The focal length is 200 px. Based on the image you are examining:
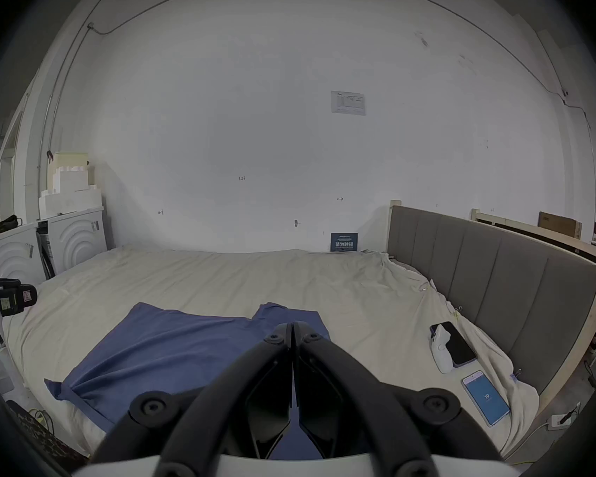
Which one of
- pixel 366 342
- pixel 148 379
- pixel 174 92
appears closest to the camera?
pixel 148 379

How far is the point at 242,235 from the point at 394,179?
1044 millimetres

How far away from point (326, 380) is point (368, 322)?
1.760 feet

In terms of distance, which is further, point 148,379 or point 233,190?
point 233,190

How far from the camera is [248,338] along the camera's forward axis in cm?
46.0

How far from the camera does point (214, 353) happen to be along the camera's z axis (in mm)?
400

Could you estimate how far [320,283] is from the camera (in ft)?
2.59

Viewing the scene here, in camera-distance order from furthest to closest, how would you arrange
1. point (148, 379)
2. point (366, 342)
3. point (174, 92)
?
point (174, 92) > point (366, 342) > point (148, 379)

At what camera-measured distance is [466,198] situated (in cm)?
117.0

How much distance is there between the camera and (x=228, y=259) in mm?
1050

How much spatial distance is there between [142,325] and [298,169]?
3.582ft

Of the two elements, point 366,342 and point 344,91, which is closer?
point 366,342

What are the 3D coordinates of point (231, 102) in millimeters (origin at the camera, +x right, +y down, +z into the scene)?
(-426, -877, 1048)

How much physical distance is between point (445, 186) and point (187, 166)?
1805 mm

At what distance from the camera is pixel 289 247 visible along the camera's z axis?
126.3 cm

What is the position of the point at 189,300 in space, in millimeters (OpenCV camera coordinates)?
(-382, 219, 614)

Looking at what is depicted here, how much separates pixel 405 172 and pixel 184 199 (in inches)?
58.26

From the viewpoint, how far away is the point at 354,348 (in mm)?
435

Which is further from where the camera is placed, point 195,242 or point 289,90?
point 195,242

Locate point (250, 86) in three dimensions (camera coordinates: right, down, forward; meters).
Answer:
(-0.306, -0.981, 1.024)

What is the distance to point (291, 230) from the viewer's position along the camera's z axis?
4.065 ft

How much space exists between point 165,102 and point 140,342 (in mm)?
1535

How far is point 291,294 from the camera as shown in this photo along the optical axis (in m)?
0.70
